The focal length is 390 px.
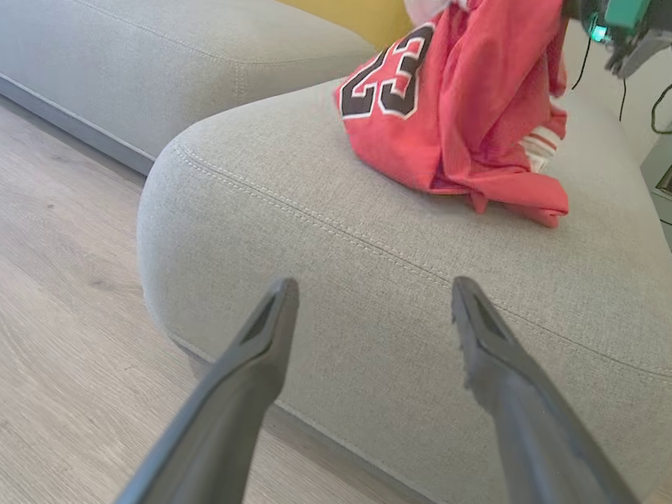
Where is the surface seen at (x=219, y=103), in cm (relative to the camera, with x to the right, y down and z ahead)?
(-18.5, -23.8, 64.0)

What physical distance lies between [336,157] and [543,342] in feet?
0.759

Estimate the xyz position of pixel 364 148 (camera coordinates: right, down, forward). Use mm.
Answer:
(24, -89, 332)

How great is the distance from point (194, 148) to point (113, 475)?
14.50 inches

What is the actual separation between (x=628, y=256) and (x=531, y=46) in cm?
19.9

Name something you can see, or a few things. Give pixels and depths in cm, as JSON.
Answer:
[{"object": "clothing", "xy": [466, 119], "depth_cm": 27.7}]

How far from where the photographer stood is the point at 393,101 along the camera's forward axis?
302mm

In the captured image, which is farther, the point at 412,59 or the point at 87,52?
the point at 87,52

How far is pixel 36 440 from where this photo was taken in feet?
1.533

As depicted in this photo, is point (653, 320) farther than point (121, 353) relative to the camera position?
No

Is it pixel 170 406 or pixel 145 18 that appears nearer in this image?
pixel 170 406

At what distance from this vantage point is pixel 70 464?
45.4cm

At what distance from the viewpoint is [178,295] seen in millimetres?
411

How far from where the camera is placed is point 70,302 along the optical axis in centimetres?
62.2

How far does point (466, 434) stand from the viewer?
0.299 m

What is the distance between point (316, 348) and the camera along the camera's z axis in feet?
1.121

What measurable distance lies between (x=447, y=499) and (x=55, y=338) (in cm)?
54.4

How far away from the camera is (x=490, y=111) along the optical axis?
0.269 metres
